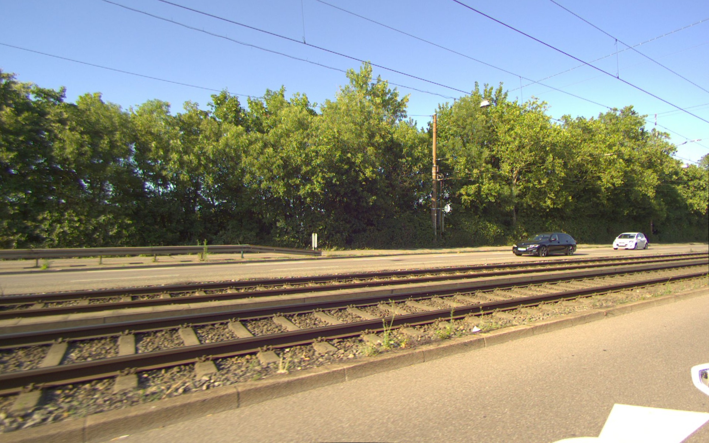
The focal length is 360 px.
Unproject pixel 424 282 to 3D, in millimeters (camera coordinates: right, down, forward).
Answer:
(1575, 1302, 8500)

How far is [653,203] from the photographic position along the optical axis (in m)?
54.2

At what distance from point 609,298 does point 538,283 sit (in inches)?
100

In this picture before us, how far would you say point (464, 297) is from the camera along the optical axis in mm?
7463

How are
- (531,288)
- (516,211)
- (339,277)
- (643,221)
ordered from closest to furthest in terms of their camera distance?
(531,288) → (339,277) → (516,211) → (643,221)

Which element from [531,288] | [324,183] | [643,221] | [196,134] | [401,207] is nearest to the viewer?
[531,288]

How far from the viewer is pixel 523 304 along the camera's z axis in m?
6.70

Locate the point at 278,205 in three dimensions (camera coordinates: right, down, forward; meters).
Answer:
(-5.16, -1.19, 23.95)

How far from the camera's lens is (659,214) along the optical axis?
178 ft

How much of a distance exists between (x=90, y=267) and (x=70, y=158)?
619 cm

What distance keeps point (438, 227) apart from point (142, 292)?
27933mm

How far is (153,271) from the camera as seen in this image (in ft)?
41.3

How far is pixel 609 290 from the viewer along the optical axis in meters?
8.24

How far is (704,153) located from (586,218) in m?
54.2

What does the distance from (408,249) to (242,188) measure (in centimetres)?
1188

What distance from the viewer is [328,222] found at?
26.0m

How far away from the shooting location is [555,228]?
43.8 metres

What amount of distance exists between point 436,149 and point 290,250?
20866 millimetres

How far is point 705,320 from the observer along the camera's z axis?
609cm

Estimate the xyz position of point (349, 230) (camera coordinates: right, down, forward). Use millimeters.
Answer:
(-633, 544, 29968)

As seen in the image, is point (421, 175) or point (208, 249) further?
point (421, 175)

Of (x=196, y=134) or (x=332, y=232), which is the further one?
(x=332, y=232)

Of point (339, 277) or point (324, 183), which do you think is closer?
point (339, 277)
